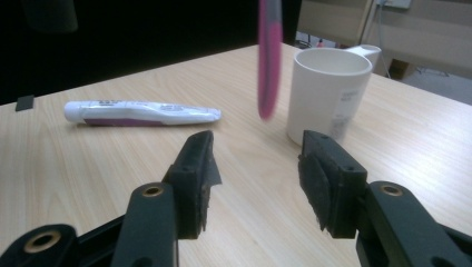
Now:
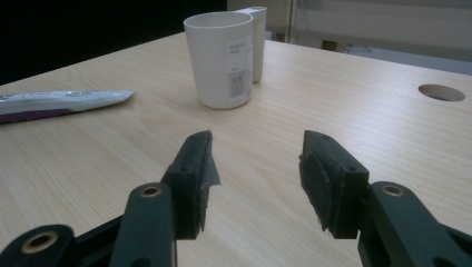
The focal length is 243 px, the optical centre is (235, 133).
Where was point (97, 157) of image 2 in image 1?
hidden
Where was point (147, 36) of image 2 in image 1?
[219, 38]
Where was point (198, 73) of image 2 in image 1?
[297, 112]
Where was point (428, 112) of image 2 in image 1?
out of view
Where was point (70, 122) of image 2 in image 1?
[161, 136]
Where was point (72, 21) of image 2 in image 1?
[157, 20]
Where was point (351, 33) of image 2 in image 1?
[430, 56]
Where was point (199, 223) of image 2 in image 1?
on the gripper
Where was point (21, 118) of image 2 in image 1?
[120, 124]
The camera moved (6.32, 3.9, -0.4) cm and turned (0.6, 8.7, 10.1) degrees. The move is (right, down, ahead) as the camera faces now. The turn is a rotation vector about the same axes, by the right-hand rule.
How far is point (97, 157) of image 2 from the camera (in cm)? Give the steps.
Match in image 1: hidden, so can't triangulate
Estimated depth ≈ 23.3 cm
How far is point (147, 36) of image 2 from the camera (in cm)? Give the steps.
Match in image 1: (219, 38)
Lens distortion: small
Without the rotation = (219, 38) rotated by (-0.6, -8.7, -10.1) degrees = (165, 46)
Disparity in x = 165 - 147 = 18 px
Pixels from centre = 165 - 235 = -70 px
Depth = (focal length * move right - pixels from centre * move ahead) / disparity = (243 * 6.32 - (-70) * (-0.4)) / 18 = (1535.76 - 28) / 18 = 1507.76 / 18 = 83.8 cm
